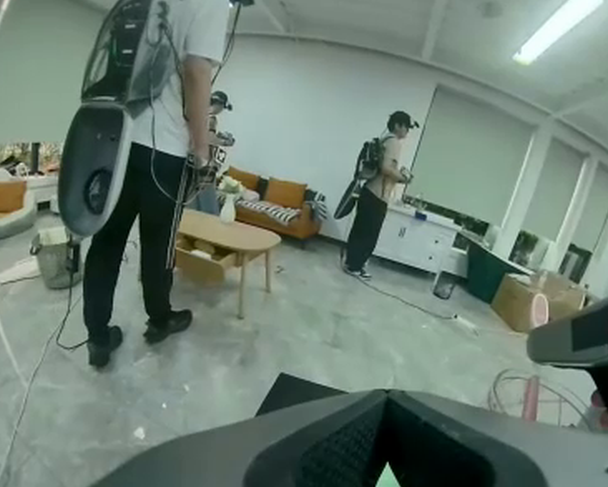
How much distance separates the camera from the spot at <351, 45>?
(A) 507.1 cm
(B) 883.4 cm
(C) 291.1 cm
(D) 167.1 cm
C
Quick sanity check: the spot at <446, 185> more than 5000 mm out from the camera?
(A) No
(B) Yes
A
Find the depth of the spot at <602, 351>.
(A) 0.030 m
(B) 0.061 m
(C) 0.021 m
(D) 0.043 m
B
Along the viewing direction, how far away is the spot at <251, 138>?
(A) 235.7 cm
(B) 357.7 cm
B
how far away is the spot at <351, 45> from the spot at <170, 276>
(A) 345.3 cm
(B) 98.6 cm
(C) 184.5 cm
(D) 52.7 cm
A
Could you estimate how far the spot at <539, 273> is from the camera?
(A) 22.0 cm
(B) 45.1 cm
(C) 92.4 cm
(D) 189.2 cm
D
